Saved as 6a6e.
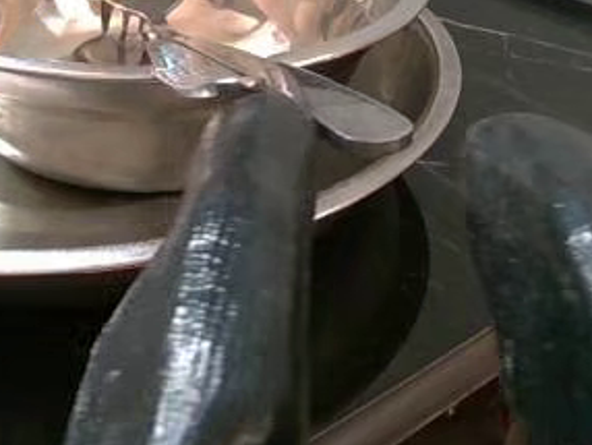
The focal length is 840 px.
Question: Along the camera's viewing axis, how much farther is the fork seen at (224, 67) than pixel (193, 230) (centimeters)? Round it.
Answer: approximately 12 centimeters

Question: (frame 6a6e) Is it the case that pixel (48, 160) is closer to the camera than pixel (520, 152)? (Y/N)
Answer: N

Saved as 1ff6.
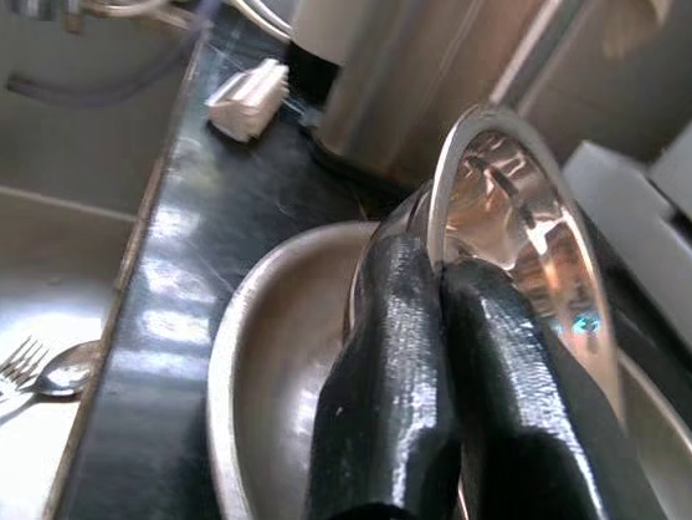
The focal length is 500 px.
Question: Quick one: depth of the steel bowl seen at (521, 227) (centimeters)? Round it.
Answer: approximately 19 centimeters

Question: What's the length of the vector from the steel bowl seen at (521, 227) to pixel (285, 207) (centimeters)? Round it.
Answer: approximately 13 centimeters

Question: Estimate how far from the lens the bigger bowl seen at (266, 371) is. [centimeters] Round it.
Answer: approximately 17 centimeters

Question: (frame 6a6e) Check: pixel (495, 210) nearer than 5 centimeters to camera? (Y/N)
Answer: N

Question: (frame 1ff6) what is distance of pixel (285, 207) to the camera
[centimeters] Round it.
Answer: approximately 27 centimeters

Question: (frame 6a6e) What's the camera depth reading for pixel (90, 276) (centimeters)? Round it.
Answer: approximately 15 centimeters

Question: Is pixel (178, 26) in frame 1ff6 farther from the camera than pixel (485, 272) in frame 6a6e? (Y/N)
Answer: Y

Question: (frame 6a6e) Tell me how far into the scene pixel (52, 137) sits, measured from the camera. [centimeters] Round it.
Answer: approximately 20 centimeters

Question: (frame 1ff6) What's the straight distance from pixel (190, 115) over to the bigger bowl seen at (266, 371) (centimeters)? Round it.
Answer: approximately 19 centimeters

